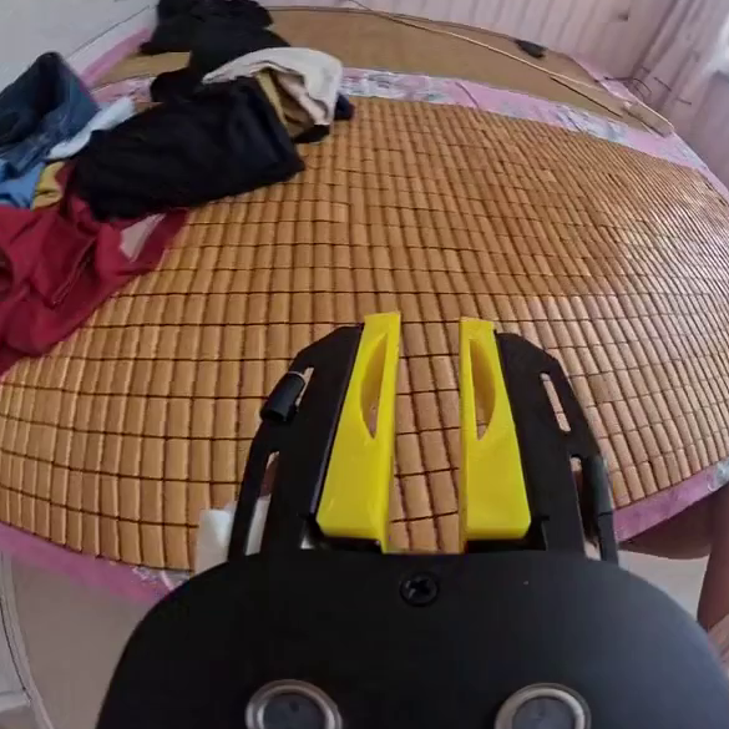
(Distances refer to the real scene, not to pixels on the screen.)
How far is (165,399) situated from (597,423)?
45.8 cm

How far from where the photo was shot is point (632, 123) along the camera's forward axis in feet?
2.652

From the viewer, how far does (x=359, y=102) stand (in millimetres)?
611

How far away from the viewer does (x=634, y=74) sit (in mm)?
1117

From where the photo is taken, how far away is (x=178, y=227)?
41.9 centimetres

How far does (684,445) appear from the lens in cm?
32.2

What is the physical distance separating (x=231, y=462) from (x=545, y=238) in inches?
20.32

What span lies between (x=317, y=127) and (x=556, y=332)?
49.7cm

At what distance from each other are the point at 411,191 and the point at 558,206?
276 millimetres

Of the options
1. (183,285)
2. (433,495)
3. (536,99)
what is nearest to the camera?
(433,495)

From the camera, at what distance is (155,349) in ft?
1.145

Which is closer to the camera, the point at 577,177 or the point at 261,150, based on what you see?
the point at 261,150

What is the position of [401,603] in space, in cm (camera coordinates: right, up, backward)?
(0.4, -3.8, -4.9)

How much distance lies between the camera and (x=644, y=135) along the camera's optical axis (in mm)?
783

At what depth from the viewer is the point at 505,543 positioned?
0.203 ft

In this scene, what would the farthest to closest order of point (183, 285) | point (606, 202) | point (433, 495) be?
point (606, 202)
point (183, 285)
point (433, 495)

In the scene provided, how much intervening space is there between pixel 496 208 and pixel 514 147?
9.54 inches

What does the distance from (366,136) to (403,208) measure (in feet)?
0.687

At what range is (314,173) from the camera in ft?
1.577

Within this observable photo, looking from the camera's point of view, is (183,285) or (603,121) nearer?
(183,285)

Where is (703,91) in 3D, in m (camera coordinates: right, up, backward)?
(1.706, 1.387, -0.848)

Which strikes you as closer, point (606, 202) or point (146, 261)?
point (146, 261)

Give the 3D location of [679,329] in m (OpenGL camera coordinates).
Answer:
(0.496, 0.040, -0.406)
